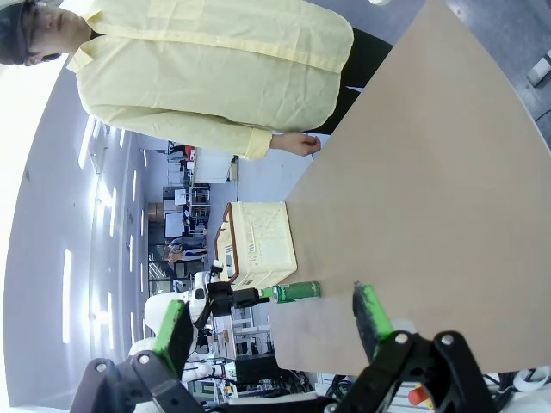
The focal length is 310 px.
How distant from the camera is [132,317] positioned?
4873 mm

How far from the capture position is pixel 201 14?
61.0cm

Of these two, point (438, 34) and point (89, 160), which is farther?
point (89, 160)

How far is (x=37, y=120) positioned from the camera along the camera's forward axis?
2.526 meters

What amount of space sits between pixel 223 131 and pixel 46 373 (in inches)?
128.32

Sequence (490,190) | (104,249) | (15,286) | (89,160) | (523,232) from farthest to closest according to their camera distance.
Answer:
(104,249), (89,160), (15,286), (490,190), (523,232)

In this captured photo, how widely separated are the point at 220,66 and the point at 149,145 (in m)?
4.943

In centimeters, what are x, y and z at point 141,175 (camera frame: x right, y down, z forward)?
(-233.8, -62.8, 503.1)

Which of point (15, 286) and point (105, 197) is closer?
point (15, 286)

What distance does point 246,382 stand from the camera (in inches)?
113.40

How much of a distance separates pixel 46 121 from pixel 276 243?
3.370 meters

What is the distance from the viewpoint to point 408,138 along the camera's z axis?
0.517 metres

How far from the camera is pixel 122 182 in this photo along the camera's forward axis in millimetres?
4907

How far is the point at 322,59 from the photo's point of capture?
0.730 metres

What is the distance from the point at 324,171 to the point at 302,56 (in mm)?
309

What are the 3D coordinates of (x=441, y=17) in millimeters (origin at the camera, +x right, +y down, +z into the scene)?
(279, -327, 398)

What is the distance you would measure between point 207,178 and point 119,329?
113.11 inches

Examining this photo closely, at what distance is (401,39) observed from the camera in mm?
501

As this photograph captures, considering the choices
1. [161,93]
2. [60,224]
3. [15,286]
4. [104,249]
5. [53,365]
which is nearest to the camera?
[161,93]

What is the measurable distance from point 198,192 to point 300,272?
15.418ft

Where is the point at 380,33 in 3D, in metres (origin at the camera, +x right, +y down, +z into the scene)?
(0.666, -1.137, 1.688)

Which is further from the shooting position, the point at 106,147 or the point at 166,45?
the point at 106,147

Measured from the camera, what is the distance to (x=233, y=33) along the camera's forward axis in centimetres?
64.2
